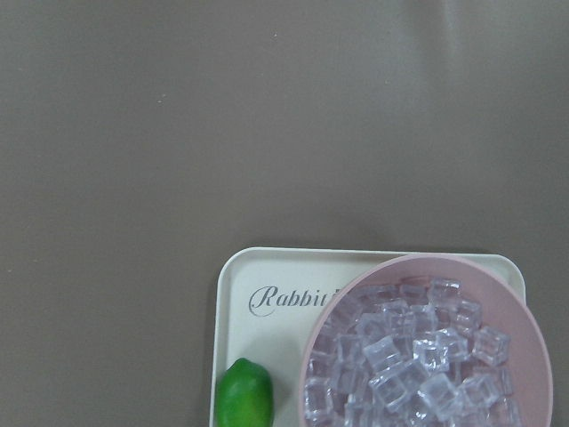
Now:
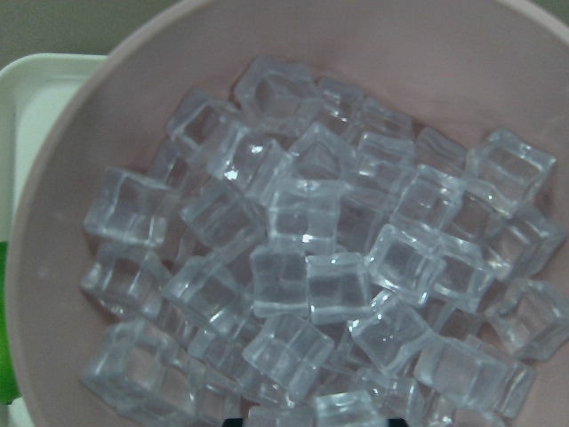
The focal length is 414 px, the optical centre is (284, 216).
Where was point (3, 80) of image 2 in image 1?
[231, 262]
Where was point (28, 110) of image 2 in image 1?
[239, 276]
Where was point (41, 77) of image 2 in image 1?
[248, 258]
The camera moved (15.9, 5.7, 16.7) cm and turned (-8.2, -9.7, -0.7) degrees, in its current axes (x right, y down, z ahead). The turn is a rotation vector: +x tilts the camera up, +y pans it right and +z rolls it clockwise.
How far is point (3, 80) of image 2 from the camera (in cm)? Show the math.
In image 1: (231, 262)
Lens distortion: small
Without the rotation = (231, 262) rotated by (8.2, 9.7, 0.7) degrees = (301, 202)
Shift in x = 301 - 3 = 298 px
Pixels from centre = 301 - 284 = 17 px
Depth = (focal length * move right - pixels from centre * move ahead) / shift = (414 * 15.9 - 17 * 16.7) / 298 = (6582.6 - 283.9) / 298 = 6298.7 / 298 = 21.1 cm
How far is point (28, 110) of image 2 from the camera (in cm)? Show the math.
In image 1: (239, 276)
Lens distortion: small
Without the rotation = (239, 276) rotated by (8.2, 9.7, 0.7) degrees = (309, 216)
Shift in x = 309 - 28 = 281 px
Pixels from centre = 309 - 284 = 25 px
Depth = (focal length * move right - pixels from centre * move ahead) / shift = (414 * 15.9 - 25 * 16.7) / 281 = (6582.6 - 417.5) / 281 = 6165.1 / 281 = 21.9 cm
